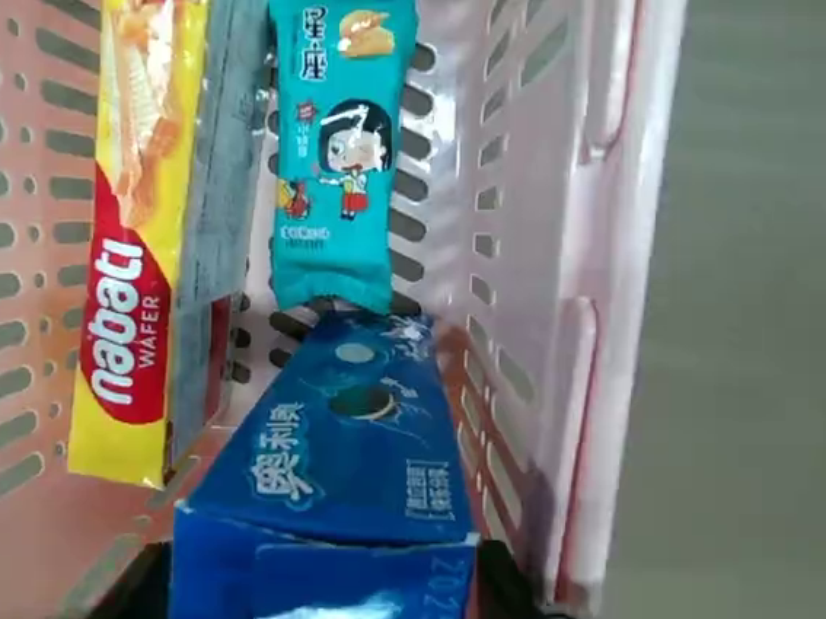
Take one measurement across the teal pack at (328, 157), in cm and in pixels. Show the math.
Real size ≈ 4.7 cm
Endpoints: (277, 157), (396, 157)
Apparent size = 396 - 277 = 119 px
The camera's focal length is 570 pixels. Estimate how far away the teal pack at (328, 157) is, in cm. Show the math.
Distance from the camera = focal length * real size / apparent size = 570 * 4.7 / 119 = 22.5 cm
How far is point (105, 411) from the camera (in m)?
0.192
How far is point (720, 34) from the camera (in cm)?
22.9
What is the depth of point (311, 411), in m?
0.147
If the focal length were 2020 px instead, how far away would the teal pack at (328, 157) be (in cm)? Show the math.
Distance from the camera = focal length * real size / apparent size = 2020 * 4.7 / 119 = 79.8 cm
